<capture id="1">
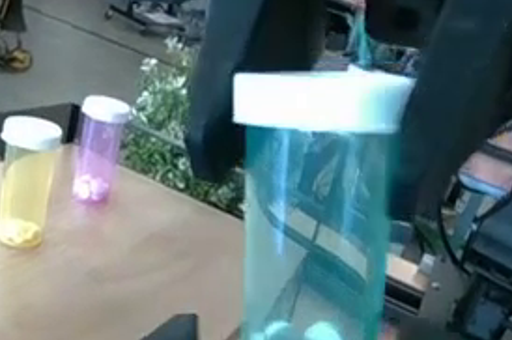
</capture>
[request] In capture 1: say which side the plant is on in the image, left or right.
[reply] Left.
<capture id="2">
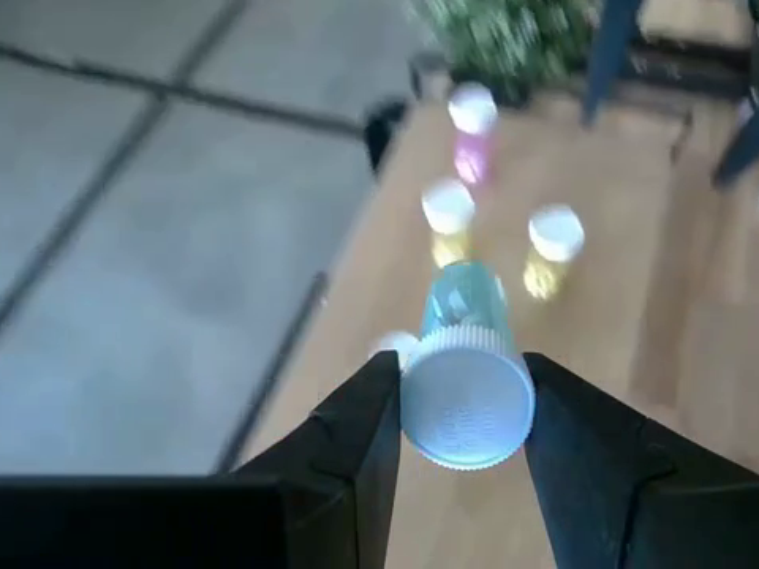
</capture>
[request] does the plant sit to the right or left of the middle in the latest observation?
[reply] Right.
